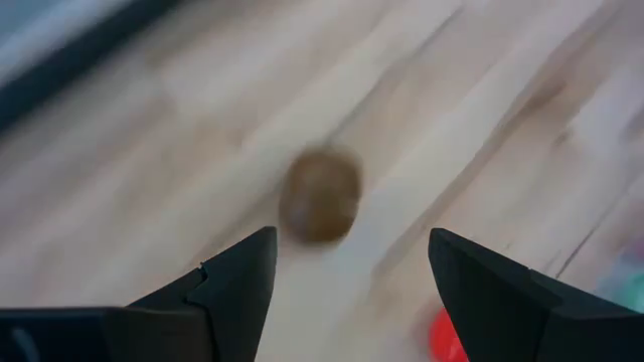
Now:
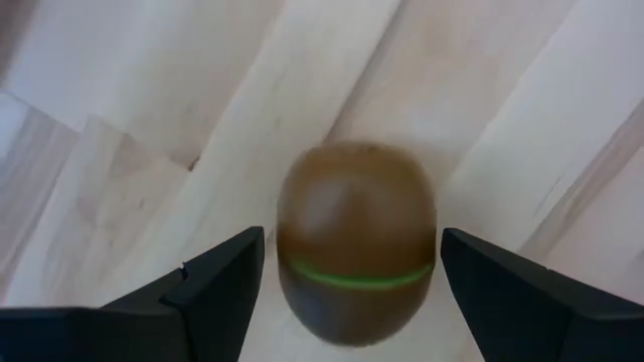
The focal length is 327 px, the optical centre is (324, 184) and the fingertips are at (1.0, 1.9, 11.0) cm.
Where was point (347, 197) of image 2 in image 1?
[317, 192]
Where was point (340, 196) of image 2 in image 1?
[313, 191]
